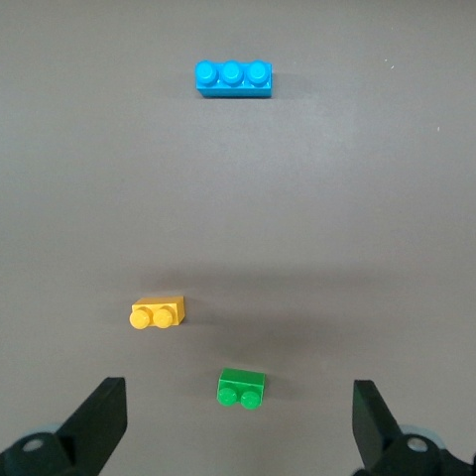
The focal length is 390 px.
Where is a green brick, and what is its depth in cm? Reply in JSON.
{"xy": [242, 388], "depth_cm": 52.7}
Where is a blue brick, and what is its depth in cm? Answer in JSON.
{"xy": [233, 78], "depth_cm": 46.3}
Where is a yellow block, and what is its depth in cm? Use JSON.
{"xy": [159, 312], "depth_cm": 50.2}
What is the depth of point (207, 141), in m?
0.524
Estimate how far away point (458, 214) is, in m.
0.526
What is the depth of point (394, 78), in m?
0.505
